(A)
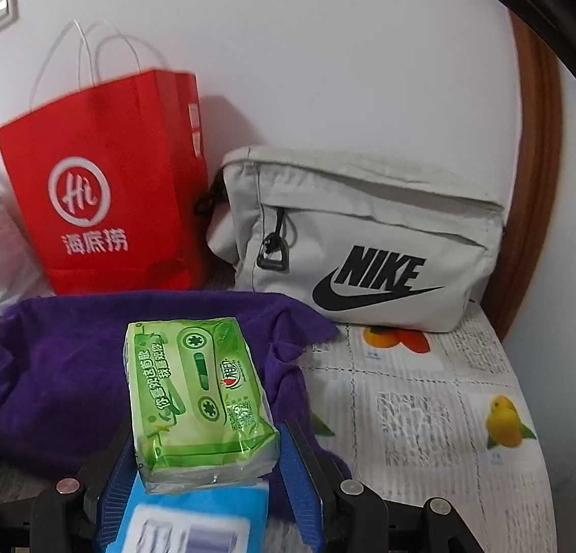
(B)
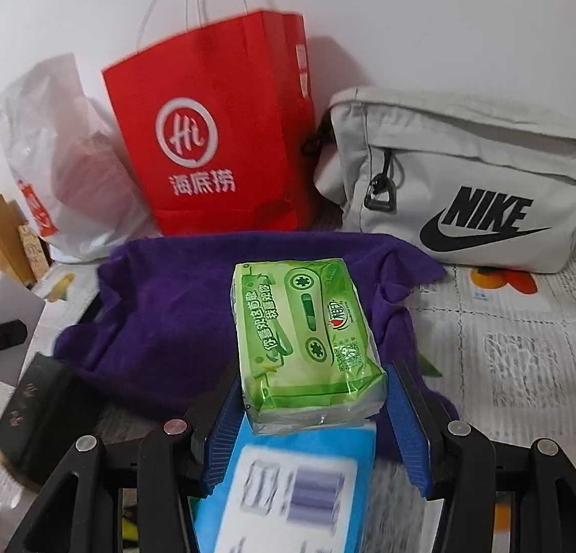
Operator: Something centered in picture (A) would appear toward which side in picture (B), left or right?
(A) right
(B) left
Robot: A
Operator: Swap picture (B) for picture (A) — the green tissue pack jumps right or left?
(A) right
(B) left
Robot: B
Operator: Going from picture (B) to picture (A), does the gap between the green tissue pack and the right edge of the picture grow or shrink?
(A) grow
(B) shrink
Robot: A
